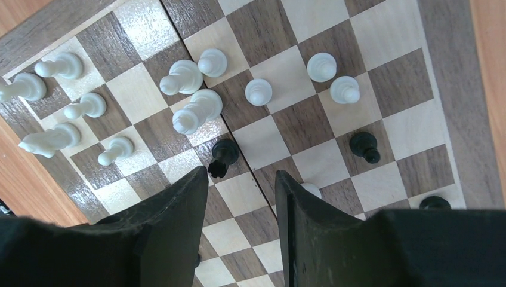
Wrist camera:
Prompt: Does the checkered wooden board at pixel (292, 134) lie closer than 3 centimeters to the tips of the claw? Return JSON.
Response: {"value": false}

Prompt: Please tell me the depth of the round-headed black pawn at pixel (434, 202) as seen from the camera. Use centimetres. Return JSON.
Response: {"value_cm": 16.8}

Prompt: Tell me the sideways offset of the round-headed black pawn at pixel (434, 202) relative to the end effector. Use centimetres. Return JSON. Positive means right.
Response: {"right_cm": 12.8}

